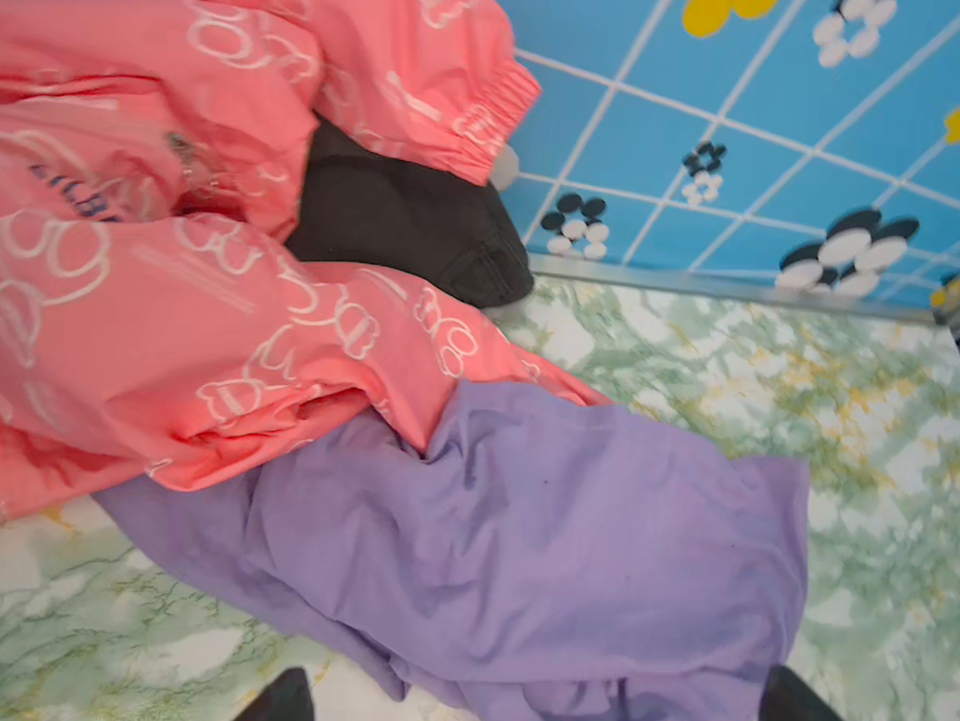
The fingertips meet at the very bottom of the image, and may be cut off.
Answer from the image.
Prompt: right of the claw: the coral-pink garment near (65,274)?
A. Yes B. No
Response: B. No

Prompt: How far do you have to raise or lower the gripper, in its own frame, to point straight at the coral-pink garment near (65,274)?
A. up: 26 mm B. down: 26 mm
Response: A. up: 26 mm

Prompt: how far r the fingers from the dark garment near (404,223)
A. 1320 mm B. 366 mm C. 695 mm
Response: B. 366 mm

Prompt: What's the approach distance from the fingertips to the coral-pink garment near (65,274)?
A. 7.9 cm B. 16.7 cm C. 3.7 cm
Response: B. 16.7 cm

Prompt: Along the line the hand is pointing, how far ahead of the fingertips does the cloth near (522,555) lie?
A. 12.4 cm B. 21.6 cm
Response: B. 21.6 cm

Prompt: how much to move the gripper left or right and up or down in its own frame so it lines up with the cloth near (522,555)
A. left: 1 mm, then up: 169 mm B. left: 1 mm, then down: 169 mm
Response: B. left: 1 mm, then down: 169 mm

